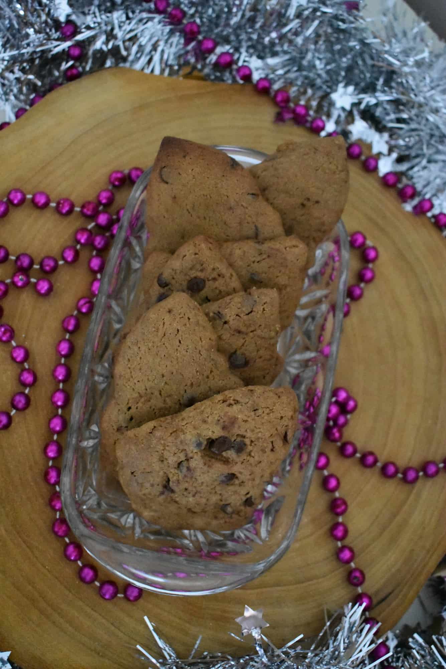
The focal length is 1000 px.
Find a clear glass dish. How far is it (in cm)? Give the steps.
Pixel: (281, 494)
Edge pixels: (151, 588), (264, 156)
Size in pixels = sqrt((264 - 151)**2 + (588 - 156)**2) = 447 px
Real size ~ 20.9 cm
Depth = focal length * real size / size in pixels = 1000 * 20.9 / 447 = 46.8 cm
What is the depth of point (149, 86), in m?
0.510
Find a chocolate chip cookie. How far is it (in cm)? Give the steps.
Pixel: (208, 458)
Edge pixels: (131, 499), (296, 411)
Size in pixels = sqrt((296 - 131)**2 + (499 - 411)**2) = 187 px
Real size ~ 7.8 cm
Depth = focal length * real size / size in pixels = 1000 * 7.8 / 187 = 41.7 cm
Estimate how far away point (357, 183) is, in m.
0.529
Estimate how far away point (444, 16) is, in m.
0.557
